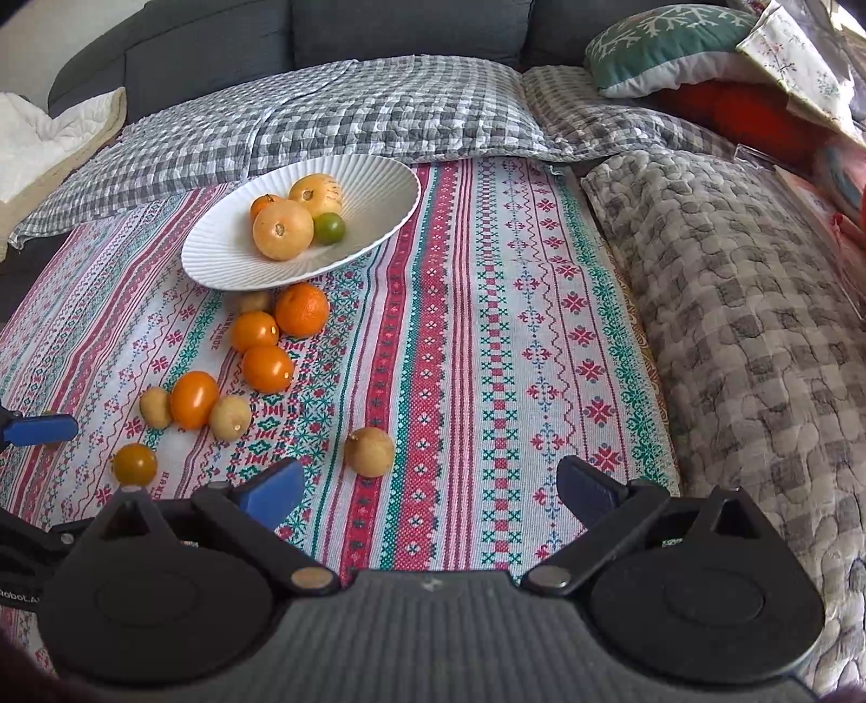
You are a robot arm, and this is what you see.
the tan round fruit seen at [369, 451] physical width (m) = 0.026
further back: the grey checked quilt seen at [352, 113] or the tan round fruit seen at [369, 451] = grey checked quilt
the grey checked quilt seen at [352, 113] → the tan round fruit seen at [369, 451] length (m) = 0.429
